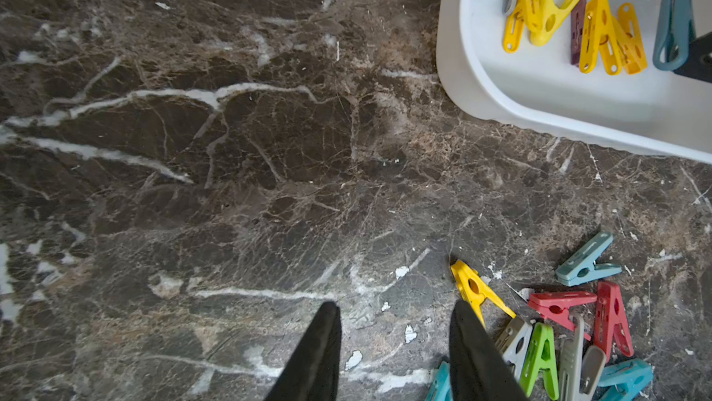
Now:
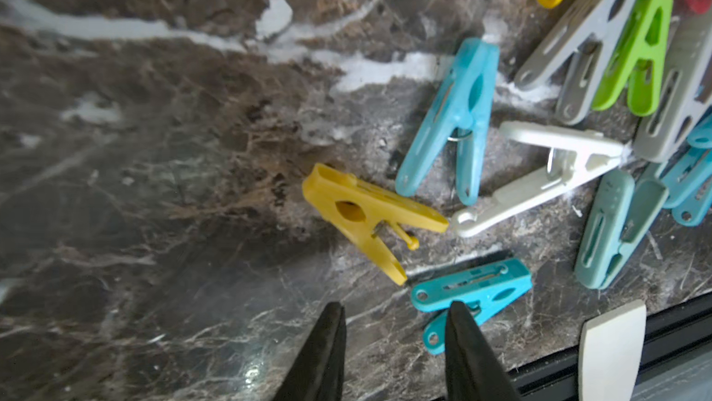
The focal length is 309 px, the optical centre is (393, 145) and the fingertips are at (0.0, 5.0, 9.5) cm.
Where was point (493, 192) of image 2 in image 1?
out of view
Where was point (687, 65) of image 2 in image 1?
[570, 369]
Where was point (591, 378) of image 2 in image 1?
out of view
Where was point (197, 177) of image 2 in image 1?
out of view
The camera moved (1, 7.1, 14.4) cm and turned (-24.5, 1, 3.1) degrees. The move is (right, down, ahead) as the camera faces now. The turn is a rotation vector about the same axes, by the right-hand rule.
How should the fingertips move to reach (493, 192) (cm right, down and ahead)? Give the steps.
Match in image 1: out of view, so can't triangulate
Depth by eye ≈ 13.3 cm
Right of the camera = (x − centre x) × depth ÷ focal length = (493 − 393) × 13.3 ÷ 309 = 4.3 cm
Down from the camera = (y − centre y) × depth ÷ focal length = (192 − 145) × 13.3 ÷ 309 = 2.0 cm
Offset = (right, down, depth) − fingertips = (4.3, 2.0, 13.3) − (0.0, 5.0, 9.5) = (4.3, -3.0, 3.8) cm
Would closing now pinch that exact spot? no
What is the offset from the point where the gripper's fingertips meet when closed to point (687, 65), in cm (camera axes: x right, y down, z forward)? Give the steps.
Match in image 1: (570, 369)
Lens distortion: small
With the camera's turn undone = (570, 369) rotated by (24.5, -1, -3.1) degrees = (540, 199)
Disparity in x = 540 − 687 = -147 px
Pixels from centre = 540 − 393 = 147 px
Depth = (focal length × move right − pixels from centre × move ahead) ÷ disparity = (309 × 1 − 147 × 14.4) ÷ (-147) = (309 − 2116.8) ÷ (-147) = -1807.8 ÷ (-147) = 12.3 cm
Right of the camera ≈ 11.8 cm
Down from the camera ≈ -3.0 cm
Offset = (right, down, depth) − fingertips = (11.8, -3.0, 12.3) − (0.0, 5.0, 9.5) = (11.8, -8.0, 2.8) cm
Would closing now pinch that exact spot? no
